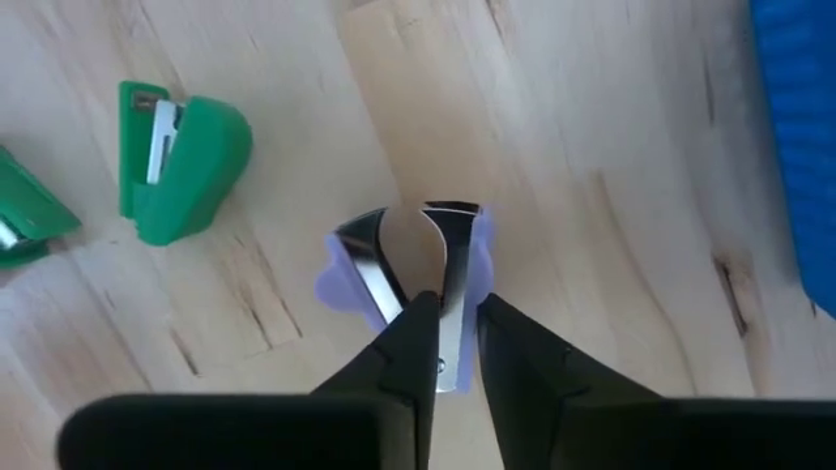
**Within the frame, could more equal-width items be lined up side by side to the left of the green stapler at (182, 159) than to its right?**
No

**Which should a helper touch first if told to work through the objects from left to right in this photo, the green stapler at (182, 159) or the staple remover at (455, 268)?**
The green stapler

